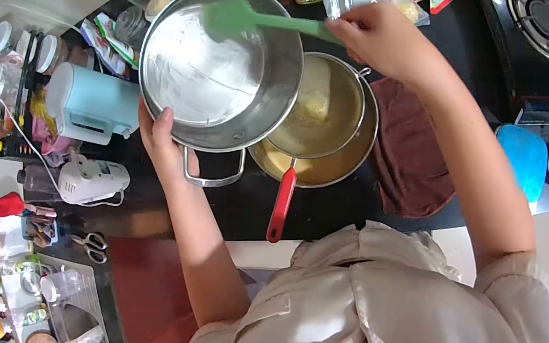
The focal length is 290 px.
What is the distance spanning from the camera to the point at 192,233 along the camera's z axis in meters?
0.363

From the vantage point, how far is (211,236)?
0.377 meters

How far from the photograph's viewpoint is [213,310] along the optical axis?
37.0cm

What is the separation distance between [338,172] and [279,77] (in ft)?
0.677

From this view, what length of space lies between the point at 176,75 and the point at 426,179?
1.593 feet

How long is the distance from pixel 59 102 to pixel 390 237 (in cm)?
70.6

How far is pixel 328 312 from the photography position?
0.725 ft

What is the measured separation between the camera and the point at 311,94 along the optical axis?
1.679ft

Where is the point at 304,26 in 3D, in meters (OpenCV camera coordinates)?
(0.032, -0.155, 0.281)

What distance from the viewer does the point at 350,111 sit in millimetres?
465

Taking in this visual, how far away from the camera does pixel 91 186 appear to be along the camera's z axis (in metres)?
0.616

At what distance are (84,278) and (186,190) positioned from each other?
80.9 cm

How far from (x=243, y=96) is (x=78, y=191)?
0.493 metres

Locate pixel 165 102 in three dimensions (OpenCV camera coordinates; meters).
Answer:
(-0.155, -0.099, 0.381)

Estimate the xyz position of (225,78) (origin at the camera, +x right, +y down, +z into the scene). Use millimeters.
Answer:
(-74, -140, 415)

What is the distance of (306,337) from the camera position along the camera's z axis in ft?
0.674

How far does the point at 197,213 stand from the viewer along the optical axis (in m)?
0.365
